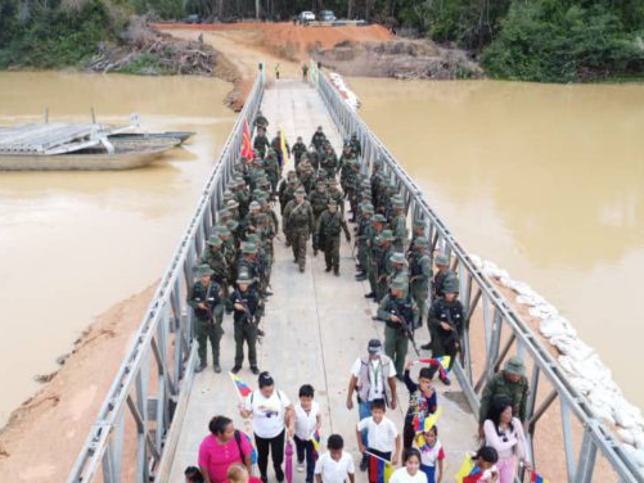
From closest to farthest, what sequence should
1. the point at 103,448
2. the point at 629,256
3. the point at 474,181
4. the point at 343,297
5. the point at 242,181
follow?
1. the point at 103,448
2. the point at 343,297
3. the point at 242,181
4. the point at 629,256
5. the point at 474,181

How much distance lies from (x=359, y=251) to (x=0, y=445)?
450cm

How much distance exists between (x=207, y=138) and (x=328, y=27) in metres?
22.9

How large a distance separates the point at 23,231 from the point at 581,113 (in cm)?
2279

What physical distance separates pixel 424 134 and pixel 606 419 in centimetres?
1758

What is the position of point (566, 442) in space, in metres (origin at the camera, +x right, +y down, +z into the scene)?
(1.55, 1.28, 4.36)

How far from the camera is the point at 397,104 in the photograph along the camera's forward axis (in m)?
30.4

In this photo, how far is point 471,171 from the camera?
1873 cm

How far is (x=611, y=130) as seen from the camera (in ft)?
80.5

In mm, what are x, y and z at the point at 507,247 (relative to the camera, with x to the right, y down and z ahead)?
(3556, 111, 13129)

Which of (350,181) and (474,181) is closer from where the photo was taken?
(350,181)

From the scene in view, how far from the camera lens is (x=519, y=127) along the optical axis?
985 inches

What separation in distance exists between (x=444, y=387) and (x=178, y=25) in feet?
173

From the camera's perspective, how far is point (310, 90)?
84.8 feet

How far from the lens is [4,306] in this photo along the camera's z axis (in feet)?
34.1

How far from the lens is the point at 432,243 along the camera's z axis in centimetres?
803

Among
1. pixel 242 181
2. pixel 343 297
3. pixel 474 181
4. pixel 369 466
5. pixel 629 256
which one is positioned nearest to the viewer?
pixel 369 466

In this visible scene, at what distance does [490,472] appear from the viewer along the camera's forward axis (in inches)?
156

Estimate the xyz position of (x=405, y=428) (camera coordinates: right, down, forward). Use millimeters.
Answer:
(592, 1331, 4812)

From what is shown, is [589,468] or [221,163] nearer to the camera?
[589,468]

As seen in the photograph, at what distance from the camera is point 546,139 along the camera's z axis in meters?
23.0

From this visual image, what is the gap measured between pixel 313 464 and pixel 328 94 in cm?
1807

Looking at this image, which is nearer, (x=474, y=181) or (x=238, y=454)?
(x=238, y=454)
